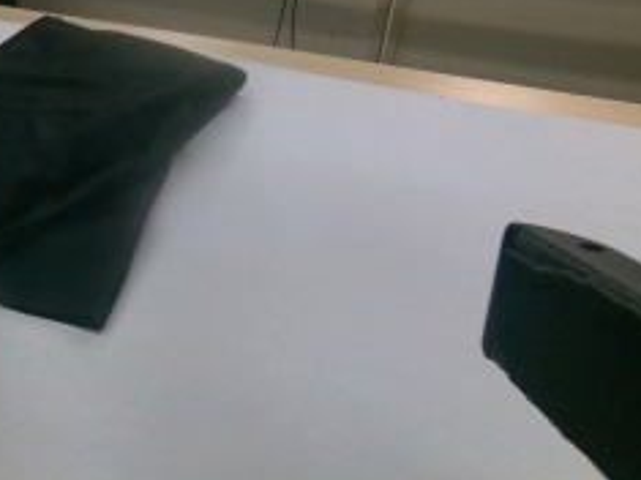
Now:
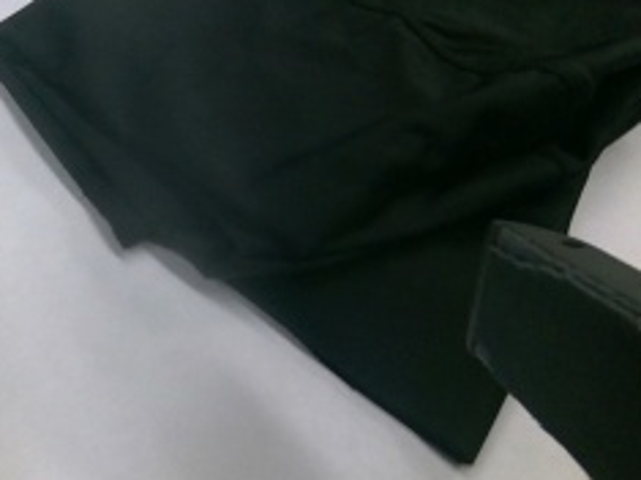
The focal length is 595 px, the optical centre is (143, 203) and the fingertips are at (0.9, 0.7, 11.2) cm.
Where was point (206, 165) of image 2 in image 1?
out of view
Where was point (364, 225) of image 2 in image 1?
[15, 216]
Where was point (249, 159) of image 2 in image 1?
out of view
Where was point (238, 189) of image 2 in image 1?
out of view
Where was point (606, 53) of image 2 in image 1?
[143, 97]
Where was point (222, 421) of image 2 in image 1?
out of view
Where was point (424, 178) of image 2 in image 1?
[53, 186]
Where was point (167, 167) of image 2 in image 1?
out of view
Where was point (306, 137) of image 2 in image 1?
out of view
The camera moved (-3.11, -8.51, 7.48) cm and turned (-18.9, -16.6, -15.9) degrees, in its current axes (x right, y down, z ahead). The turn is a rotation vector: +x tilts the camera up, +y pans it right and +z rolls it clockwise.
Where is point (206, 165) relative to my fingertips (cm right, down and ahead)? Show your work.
Match in image 1: out of view, so can't triangulate
Depth ≈ 17.5 cm
Right of the camera = (x - centre x) · depth / focal length = (206 - 143) · 17.5 / 595 = 1.9 cm
Down from the camera = (y - centre y) · depth / focal length = (165 - 203) · 17.5 / 595 = -1.1 cm
Offset = (right, down, depth) - fingertips = (1.9, -1.1, 17.5) - (0.9, 0.7, 11.2) = (1.0, -1.8, 6.3) cm
Would closing now pinch that exact spot? no
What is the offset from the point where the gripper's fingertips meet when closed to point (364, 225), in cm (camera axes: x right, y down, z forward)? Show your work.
Match in image 1: (15, 216)
Lens distortion: small
Corrected for the turn = (15, 216) rotated by (18.9, 16.6, 15.9) degrees = (216, 3)
Parallax in y = 3 - 225 = -222 px
Pixels from centre = 3 - 203 = -200 px
Depth = (focal length · move down - pixels from centre · move ahead) / parallax = (595 · (-8.51) - (-200) · 7.48) / (-222) = (-5063.45 - (-1496)) / (-222) = -3567.45 / (-222) = 16.1 cm
Right of the camera = (x - centre x) · depth / focal length = (364 - 143) · 16.1 / 595 = 6.0 cm
Down from the camera = (y - centre y) · depth / focal length = (225 - 203) · 16.1 / 595 = 0.6 cm
Offset = (right, down, depth) - fingertips = (6.0, 0.6, 16.1) - (0.9, 0.7, 11.2) = (5.1, -0.1, 4.9) cm
Would closing now pinch that exact spot? no
